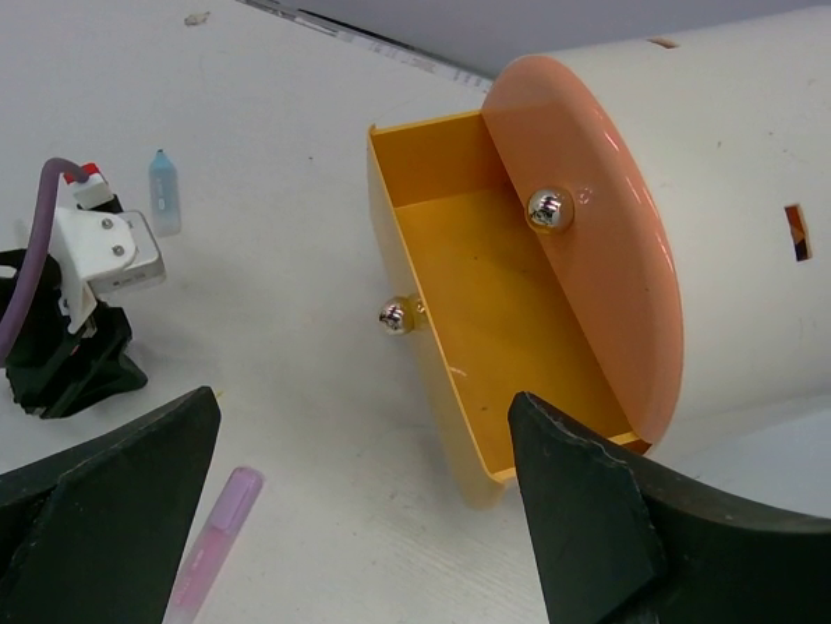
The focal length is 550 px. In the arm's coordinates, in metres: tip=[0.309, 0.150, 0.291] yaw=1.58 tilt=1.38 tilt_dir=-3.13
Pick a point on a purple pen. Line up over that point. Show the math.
Purple pen: pixel (200, 568)
Spot straight below the gripper: (384, 545)
Offset right in the image ≈ -0.130 m
Offset up in the image ≈ -0.017 m
Image right, in the arm's axes = (cos(yaw), sin(yaw)) = (cos(1.58), sin(1.58)) = (-0.009, 1.000)
Image up, in the arm's axes = (-sin(yaw), cos(yaw)) = (-1.000, -0.009)
Move = offset right × image right + offset up × image up = -0.130 × (-0.009, 1.000) + (-0.017) × (-1.000, -0.009) = (0.018, -0.130) m
Target = tip + move = (0.309, 0.150) + (0.018, -0.130) = (0.327, 0.020) m
Length of the move = √(0.018² + (-0.130)²) = 0.131 m
Lined up already (within 0.02 m)? 0.131 ≥ 0.02, so no
